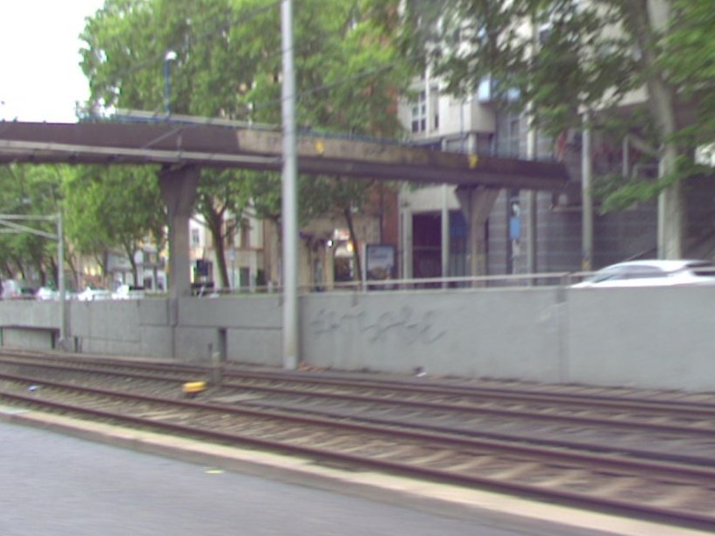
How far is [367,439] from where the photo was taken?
11.3 meters

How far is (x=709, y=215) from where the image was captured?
36.0 m

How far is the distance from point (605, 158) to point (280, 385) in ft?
82.9

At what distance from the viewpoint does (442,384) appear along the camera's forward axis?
54.2ft

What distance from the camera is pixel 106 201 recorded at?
58336 mm

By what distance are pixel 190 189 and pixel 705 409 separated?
65.7ft

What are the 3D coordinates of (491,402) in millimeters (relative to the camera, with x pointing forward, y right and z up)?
(14021, 2176, -2130)

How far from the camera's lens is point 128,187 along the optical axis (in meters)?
54.6

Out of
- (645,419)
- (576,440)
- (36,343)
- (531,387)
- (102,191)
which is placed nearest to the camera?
(576,440)

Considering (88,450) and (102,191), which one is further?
(102,191)

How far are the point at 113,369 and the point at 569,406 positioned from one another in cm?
1871

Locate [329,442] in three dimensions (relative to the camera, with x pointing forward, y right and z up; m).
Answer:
(11.66, -0.33, -2.24)

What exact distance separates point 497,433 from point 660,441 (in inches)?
81.0

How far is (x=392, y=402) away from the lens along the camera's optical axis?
51.5 feet

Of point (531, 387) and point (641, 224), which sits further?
point (641, 224)

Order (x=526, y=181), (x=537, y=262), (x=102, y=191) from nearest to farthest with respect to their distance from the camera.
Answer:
1. (x=526, y=181)
2. (x=537, y=262)
3. (x=102, y=191)

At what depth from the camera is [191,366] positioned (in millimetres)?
27367

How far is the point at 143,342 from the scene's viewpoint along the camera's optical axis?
103ft

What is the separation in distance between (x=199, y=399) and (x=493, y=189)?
745 inches

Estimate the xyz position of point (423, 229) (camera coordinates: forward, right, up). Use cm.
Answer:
(5273, 406, 225)

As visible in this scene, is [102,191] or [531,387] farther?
[102,191]

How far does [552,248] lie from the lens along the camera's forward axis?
3864cm

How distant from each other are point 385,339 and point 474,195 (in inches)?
648
